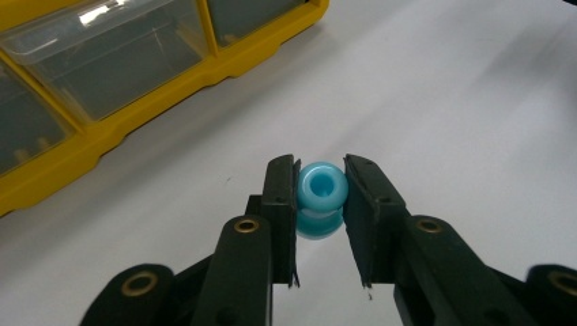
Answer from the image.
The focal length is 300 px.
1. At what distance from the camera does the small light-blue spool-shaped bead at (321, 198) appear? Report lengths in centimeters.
9.1
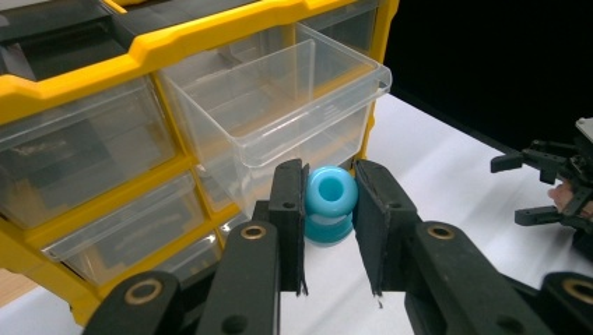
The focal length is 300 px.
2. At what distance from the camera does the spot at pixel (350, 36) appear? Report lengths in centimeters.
30.9
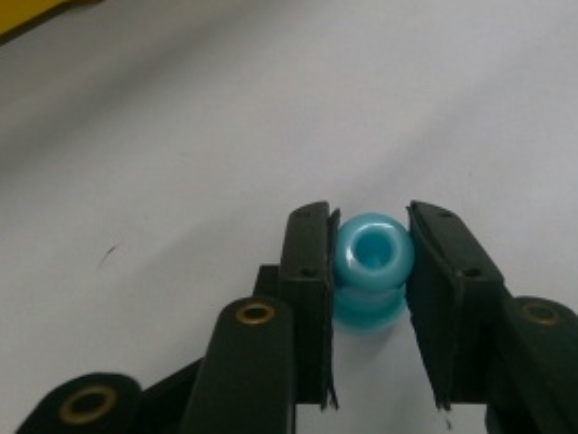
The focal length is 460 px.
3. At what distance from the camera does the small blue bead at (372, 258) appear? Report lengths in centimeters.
8.6
